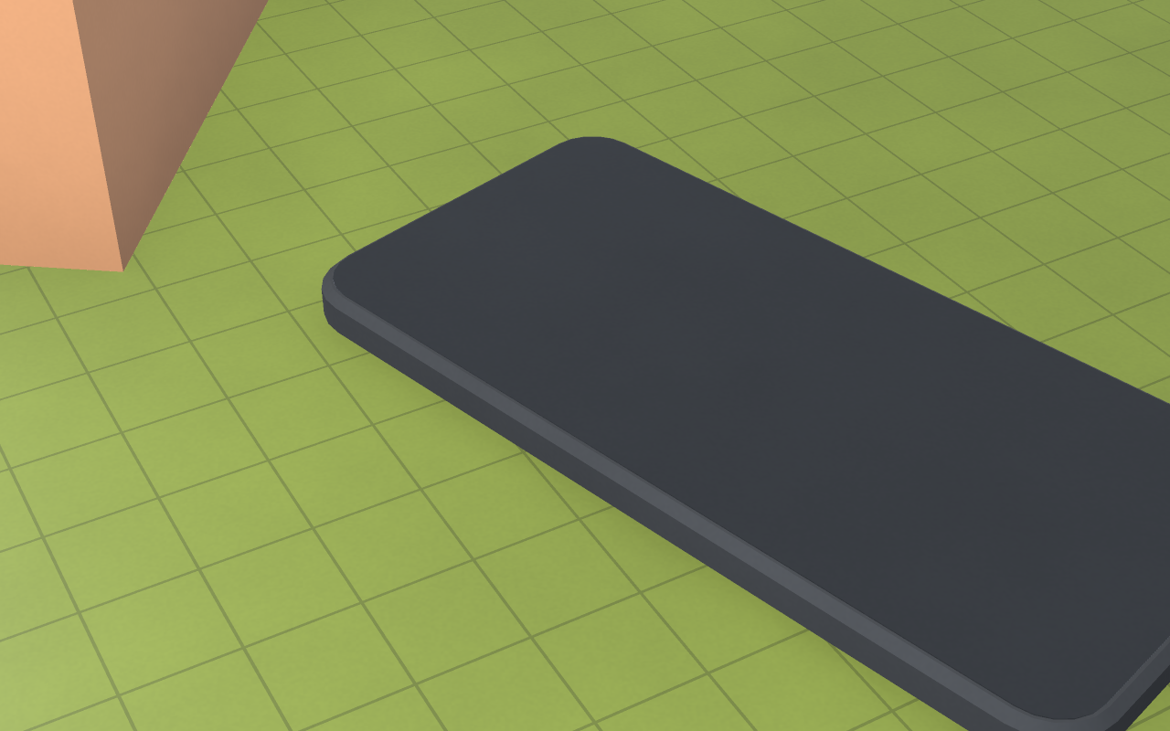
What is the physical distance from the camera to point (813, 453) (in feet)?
0.855

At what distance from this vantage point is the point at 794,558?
0.243 metres

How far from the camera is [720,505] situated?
0.252m

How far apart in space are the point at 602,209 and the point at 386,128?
0.199ft

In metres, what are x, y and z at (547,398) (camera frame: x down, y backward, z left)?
(0.005, -0.271, 0.006)

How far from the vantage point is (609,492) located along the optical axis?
260mm

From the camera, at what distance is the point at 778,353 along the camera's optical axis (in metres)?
0.280

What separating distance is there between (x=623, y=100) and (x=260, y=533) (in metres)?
0.140

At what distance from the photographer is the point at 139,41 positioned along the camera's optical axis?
31.2 centimetres

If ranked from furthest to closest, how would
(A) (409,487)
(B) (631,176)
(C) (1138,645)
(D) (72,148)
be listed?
1. (B) (631,176)
2. (D) (72,148)
3. (A) (409,487)
4. (C) (1138,645)

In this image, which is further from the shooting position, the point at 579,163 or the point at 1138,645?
the point at 579,163

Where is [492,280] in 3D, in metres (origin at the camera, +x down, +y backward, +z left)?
(-0.014, -0.295, 0.015)

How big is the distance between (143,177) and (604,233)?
0.277ft

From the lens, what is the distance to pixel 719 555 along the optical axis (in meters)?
0.248

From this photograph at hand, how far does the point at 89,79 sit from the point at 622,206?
93 mm

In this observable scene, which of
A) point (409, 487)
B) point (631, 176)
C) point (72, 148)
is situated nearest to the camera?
point (409, 487)

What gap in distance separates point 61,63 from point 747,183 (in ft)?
0.414

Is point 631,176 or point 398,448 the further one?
point 631,176

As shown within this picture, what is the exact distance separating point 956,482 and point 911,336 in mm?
35

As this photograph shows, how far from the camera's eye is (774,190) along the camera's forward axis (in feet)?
1.095

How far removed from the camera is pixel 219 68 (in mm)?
362

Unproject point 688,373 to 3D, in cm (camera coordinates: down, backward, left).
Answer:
(0.1, -27.6, -1.6)
